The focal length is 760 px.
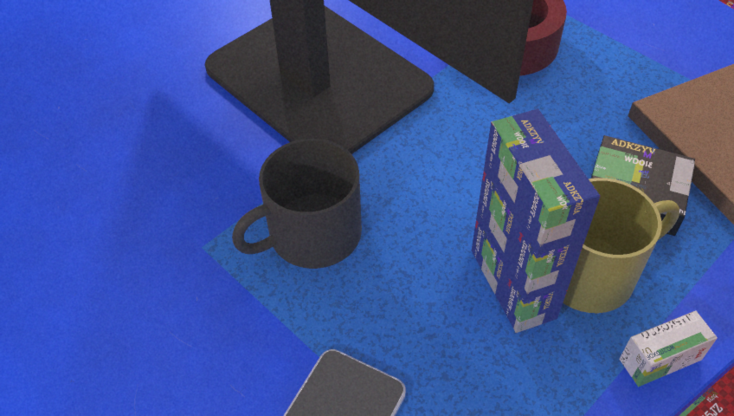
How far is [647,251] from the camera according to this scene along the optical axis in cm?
59.1

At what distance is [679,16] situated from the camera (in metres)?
0.894

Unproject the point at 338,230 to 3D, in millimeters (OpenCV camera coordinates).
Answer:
(-24, 19, 651)

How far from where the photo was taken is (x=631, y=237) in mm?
660

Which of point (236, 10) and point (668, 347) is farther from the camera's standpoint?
point (236, 10)

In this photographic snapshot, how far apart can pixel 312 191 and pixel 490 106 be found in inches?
8.65

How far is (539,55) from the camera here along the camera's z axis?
2.689 ft

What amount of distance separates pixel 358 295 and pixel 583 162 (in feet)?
0.886

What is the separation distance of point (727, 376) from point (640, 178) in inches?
36.60

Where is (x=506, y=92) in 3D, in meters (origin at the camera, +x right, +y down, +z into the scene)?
(0.112, -0.092, 0.607)

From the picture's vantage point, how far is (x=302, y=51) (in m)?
0.766

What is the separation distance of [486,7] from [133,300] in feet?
1.271

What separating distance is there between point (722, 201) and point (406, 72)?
343 mm

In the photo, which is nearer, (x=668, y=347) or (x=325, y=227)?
(x=668, y=347)

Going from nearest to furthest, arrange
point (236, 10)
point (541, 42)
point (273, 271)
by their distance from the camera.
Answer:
1. point (273, 271)
2. point (541, 42)
3. point (236, 10)

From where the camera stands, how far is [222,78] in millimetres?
828

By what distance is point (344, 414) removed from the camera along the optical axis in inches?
23.21

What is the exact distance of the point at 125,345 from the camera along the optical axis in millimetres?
640

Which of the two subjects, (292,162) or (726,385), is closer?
(292,162)

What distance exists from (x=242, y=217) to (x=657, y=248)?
373 mm

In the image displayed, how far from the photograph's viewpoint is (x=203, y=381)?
2.028 ft

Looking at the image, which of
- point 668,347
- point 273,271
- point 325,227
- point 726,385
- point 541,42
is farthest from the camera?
point 726,385

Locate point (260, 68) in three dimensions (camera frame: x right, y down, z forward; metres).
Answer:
(-0.118, -0.154, 0.837)
